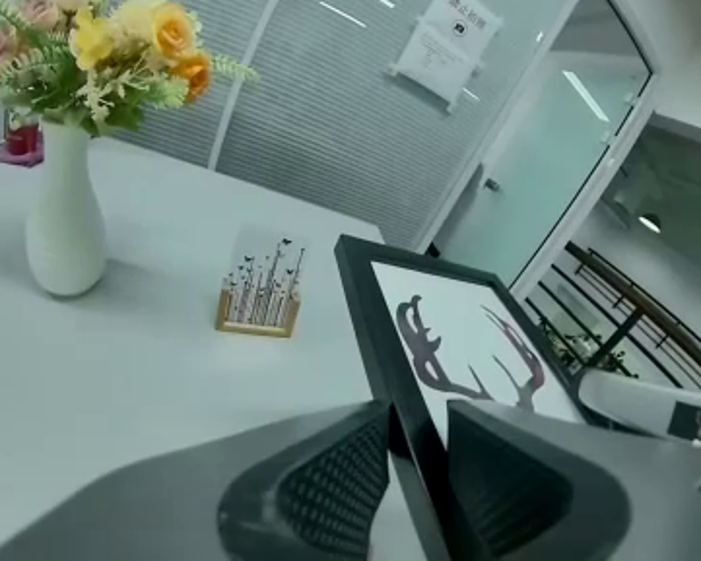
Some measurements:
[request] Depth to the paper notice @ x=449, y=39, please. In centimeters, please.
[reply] 93.7 centimeters.
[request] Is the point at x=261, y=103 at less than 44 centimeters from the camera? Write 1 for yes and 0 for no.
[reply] 0
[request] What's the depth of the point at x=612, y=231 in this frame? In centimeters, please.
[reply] 359.9 centimeters.
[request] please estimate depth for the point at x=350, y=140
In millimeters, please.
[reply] 1195 millimeters.
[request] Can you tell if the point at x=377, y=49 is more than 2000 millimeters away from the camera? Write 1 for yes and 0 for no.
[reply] 0
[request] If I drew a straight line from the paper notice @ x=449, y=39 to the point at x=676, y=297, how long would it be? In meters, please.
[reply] 4.707 meters.
